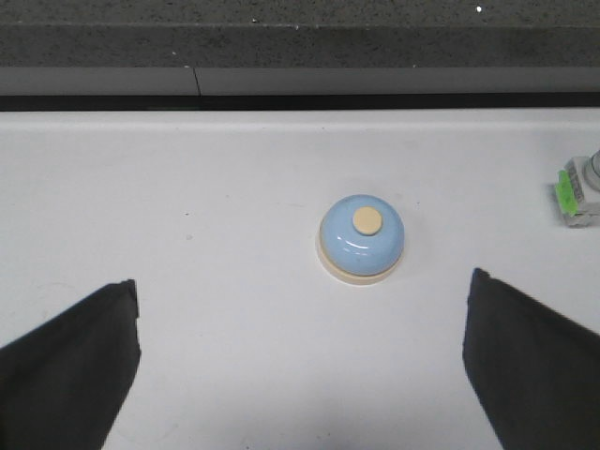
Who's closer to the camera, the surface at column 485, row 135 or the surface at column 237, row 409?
the surface at column 237, row 409

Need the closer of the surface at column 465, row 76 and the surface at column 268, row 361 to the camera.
the surface at column 268, row 361

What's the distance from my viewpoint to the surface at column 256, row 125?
roughly 39.0 cm

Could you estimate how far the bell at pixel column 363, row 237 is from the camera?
roughly 30.8 cm

